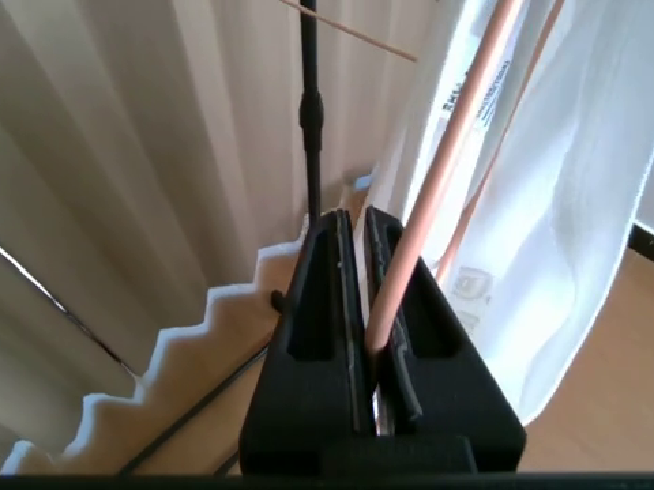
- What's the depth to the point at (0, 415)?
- about 86.9 cm
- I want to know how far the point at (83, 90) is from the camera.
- about 61.8 cm
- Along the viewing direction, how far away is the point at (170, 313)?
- about 117.2 cm
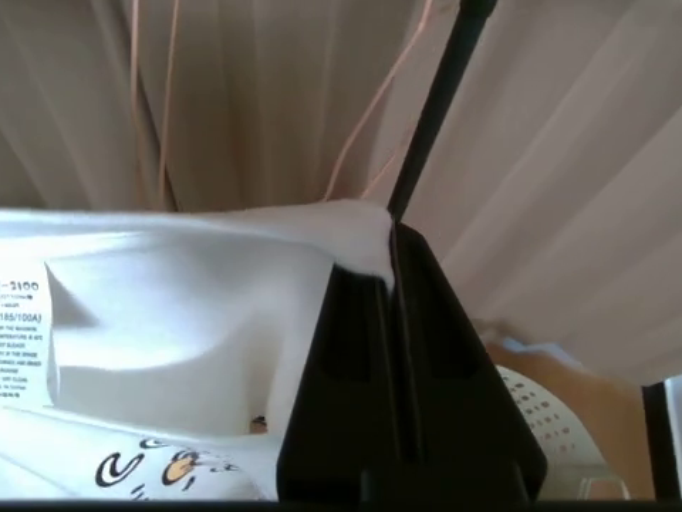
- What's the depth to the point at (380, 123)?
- about 76.3 cm
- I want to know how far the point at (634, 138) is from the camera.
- about 62.5 cm
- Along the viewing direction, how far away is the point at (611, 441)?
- about 119.1 cm
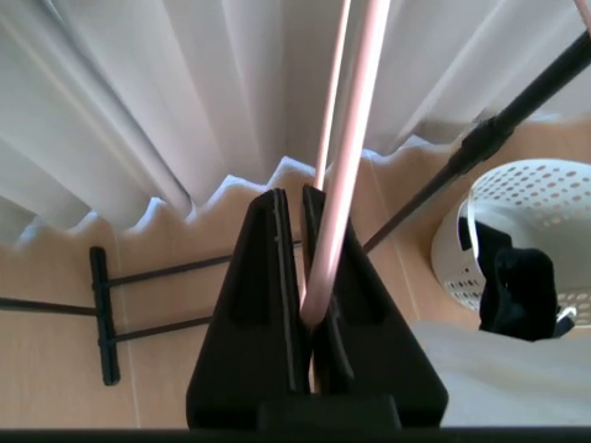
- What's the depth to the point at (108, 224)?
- about 118.3 cm
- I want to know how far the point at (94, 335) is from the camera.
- about 109.7 cm
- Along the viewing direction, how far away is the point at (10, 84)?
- about 56.9 cm
